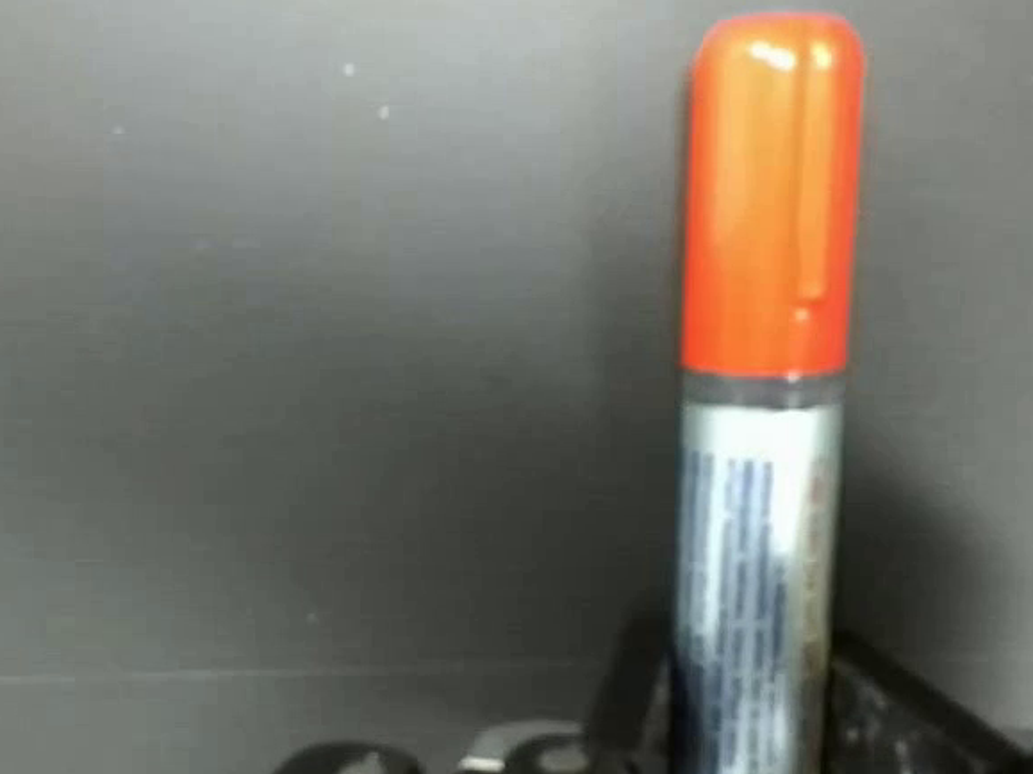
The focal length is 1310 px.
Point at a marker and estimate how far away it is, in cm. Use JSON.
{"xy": [776, 68], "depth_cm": 13.8}
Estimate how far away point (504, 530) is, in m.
0.170
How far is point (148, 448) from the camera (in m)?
0.169
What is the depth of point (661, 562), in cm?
17.0
